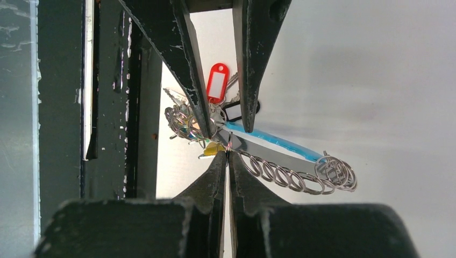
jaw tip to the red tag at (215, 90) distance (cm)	14.8
